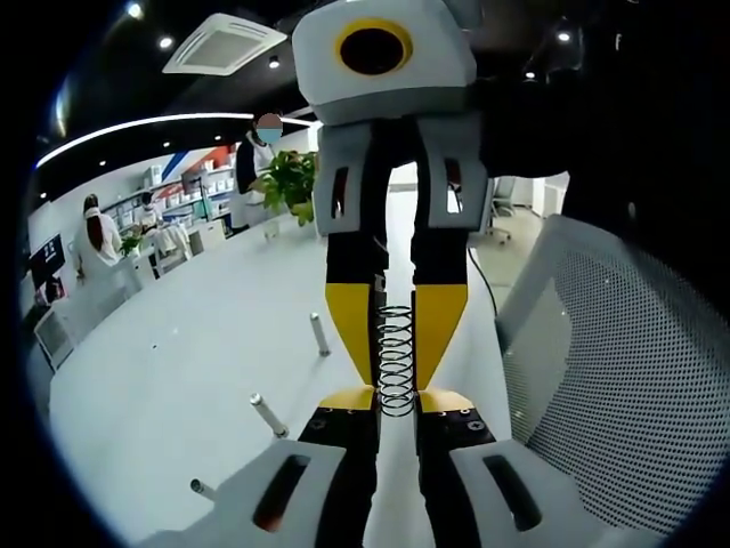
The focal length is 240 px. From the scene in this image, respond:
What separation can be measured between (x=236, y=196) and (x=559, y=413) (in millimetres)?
1591

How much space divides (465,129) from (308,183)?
629 millimetres

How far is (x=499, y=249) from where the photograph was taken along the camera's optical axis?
2.65 metres

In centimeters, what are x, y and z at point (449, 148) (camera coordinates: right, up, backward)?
(3.2, 6.3, -9.9)

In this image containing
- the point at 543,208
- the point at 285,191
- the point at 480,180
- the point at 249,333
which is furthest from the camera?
the point at 543,208

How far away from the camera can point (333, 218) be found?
0.364ft

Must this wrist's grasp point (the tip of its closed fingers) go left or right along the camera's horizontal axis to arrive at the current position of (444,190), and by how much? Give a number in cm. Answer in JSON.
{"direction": "right", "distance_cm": 2.4}

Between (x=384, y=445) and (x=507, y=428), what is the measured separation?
109 millimetres

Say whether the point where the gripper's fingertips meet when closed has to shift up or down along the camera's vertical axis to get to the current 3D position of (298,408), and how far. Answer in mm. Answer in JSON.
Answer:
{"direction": "down", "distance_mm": 70}

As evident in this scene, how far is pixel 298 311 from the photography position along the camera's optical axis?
38.2 cm

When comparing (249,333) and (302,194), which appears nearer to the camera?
(249,333)

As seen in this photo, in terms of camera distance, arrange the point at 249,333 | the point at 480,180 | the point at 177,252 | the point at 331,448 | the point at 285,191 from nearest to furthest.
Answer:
the point at 331,448 < the point at 480,180 < the point at 249,333 < the point at 285,191 < the point at 177,252

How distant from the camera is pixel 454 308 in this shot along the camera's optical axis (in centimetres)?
9.6

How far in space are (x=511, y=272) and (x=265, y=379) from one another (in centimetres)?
231.4

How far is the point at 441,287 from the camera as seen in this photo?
9.7 centimetres

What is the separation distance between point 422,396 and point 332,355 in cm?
20.4

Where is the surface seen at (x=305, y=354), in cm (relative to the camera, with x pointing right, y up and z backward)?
(-9.9, -9.3, -28.5)

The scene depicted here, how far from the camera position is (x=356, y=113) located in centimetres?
10.3

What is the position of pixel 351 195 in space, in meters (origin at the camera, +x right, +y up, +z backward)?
(-0.015, 0.041, -0.110)

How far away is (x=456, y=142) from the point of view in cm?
9.8

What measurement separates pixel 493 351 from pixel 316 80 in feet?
0.99

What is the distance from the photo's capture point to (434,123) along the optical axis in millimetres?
101

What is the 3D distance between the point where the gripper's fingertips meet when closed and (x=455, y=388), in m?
0.14

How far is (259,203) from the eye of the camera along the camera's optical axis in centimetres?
118.6

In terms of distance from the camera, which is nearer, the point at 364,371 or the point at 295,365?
the point at 364,371

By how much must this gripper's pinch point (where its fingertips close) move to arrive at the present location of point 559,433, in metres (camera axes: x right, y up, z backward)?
(0.141, -0.066, -0.012)

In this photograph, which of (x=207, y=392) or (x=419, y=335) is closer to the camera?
(x=419, y=335)
